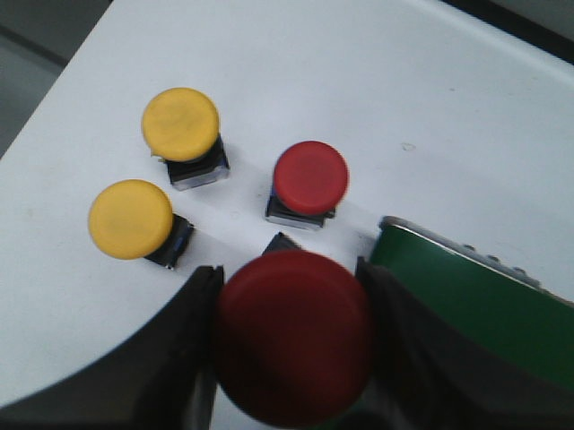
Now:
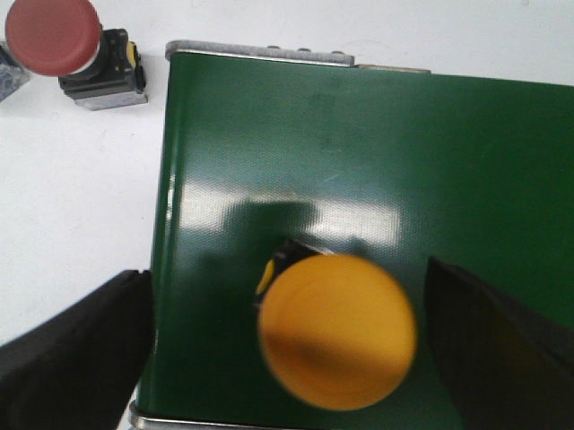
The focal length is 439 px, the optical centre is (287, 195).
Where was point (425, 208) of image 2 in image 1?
out of view
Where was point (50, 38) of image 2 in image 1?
[311, 183]
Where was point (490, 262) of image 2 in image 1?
out of view
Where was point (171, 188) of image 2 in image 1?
hidden
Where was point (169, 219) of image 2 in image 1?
hidden
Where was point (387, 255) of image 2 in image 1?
out of view
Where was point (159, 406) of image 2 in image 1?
out of view
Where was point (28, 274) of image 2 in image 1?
hidden
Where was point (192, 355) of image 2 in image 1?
out of view
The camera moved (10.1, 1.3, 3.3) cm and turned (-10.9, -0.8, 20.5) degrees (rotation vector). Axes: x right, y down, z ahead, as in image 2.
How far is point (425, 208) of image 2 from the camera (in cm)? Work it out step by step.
Match in image 1: out of view, so can't triangulate
Depth by eye ≈ 18.5 cm
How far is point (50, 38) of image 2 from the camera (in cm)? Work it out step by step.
Match in image 1: (311, 183)
Lens distortion: small
Without the rotation = (311, 183) rotated by (10.9, 0.8, -20.5) degrees = (297, 91)
Shift in x = 297 - 50 = 247 px
Pixels from centre = 297 - 287 = 10 px
Depth = (focal length × move right - pixels from centre × move ahead) / shift = (439 × 10.1 - 10 × 3.3) / 247 = (4433.9 - 33) / 247 = 4400.9 / 247 = 17.8 cm
